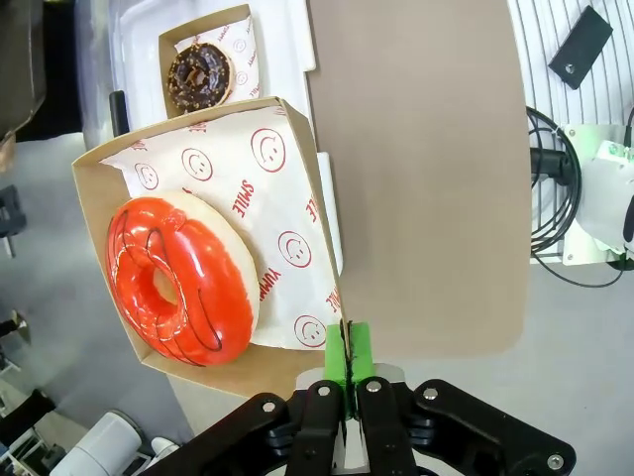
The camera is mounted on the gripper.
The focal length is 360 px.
Say the depth of the surface at (123, 454). Reply in plain English.
In this image, the depth of the surface at (123, 454) is roughly 67.3 in.

Compare the depth of the surface at (33, 379) and the surface at (422, 278). Which is farther? Reply in plain English.
Comparing the surface at (33, 379) with the surface at (422, 278), the object at greater depth is the surface at (33, 379).

Find the depth of the surface at (464, 122). Reply in plain English.
The surface at (464, 122) lies at roughly 15.0 in from the camera.

